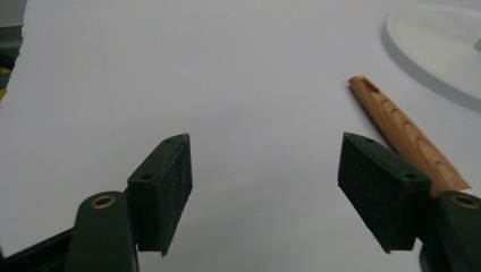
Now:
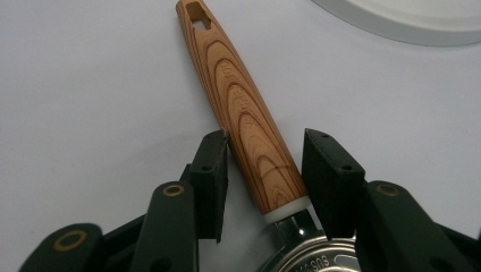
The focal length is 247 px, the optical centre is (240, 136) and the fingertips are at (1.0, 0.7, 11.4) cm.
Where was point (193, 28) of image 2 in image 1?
[369, 91]
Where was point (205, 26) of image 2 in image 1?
[375, 92]
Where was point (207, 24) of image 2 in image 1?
[375, 91]
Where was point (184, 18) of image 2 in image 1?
[359, 86]
